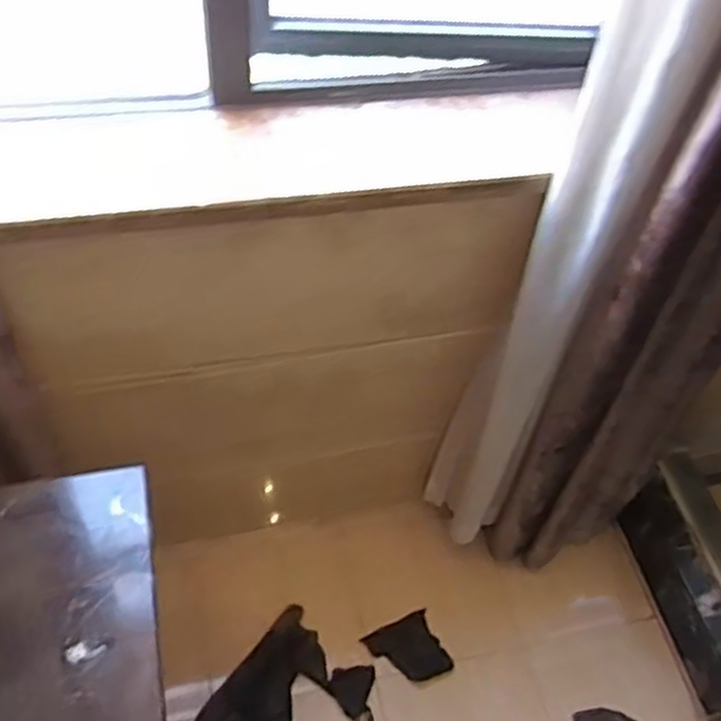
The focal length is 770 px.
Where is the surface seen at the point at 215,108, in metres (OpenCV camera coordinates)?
(-0.174, -0.302, 0.927)

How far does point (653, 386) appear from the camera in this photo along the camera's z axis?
1.097 meters

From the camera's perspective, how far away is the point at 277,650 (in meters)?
1.312

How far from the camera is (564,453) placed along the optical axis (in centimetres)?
121.1

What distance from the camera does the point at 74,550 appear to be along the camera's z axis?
795 mm

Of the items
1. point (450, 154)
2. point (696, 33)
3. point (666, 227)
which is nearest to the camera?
point (696, 33)

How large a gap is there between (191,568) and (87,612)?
75.7 cm

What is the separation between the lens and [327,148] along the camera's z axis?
94.8cm

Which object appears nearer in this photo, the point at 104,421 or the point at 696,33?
the point at 696,33

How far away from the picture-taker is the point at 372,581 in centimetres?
142.4

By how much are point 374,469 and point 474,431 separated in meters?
0.394

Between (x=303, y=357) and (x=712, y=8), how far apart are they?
3.273 feet

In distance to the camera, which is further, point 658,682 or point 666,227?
point 658,682

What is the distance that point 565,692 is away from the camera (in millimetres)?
1374

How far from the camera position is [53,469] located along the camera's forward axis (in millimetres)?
1067

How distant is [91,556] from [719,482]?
1.789 m

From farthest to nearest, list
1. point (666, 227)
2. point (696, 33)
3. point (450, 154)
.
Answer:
1. point (450, 154)
2. point (666, 227)
3. point (696, 33)

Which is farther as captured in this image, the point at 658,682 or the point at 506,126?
the point at 658,682

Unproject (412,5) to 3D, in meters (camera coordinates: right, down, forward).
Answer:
(0.060, -0.410, 0.892)

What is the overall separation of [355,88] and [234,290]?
625 mm

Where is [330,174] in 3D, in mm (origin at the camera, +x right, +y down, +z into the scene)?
(-37, -229, 948)

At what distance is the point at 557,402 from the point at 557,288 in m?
0.227

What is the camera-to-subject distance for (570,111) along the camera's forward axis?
83.5 centimetres
